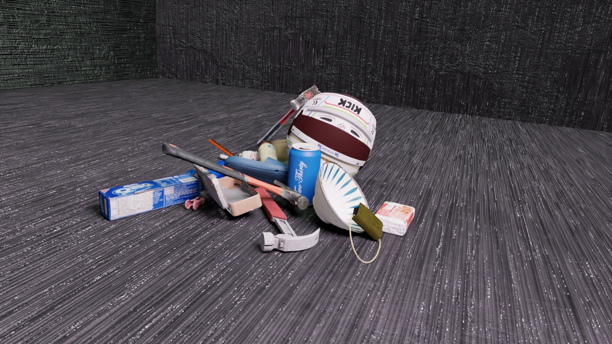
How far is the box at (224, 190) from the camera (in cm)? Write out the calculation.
Opposite edges: (196, 173), (261, 200)
Physical size ≈ 16.6 cm
Size in pixels = sqrt((261 - 196)^2 + (200 - 173)^2) = 70 px
Focal length ≈ 440 px
Depth = focal length * physical size / size in pixels = 440 * 16.6 / 70 = 104.3 cm
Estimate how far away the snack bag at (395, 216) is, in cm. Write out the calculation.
Opposite edges: (375, 213), (411, 222)
Physical size ≈ 8.5 cm
Size in pixels = sqrt((411 - 375)^2 + (222 - 213)^2) = 37 px
Depth = focal length * physical size / size in pixels = 440 * 8.5 / 37 = 101.1 cm
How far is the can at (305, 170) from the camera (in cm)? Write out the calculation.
Opposite edges: (314, 144), (309, 205)
Physical size ≈ 15.2 cm
Size in pixels = sqrt((314 - 309)^2 + (205 - 144)^2) = 61 px
Depth = focal length * physical size / size in pixels = 440 * 15.2 / 61 = 109.6 cm
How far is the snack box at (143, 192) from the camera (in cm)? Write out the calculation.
Opposite edges: (99, 206), (200, 185)
Physical size ≈ 23.9 cm
Size in pixels = sqrt((200 - 99)^2 + (206 - 185)^2) = 103 px
Depth = focal length * physical size / size in pixels = 440 * 23.9 / 103 = 102.1 cm
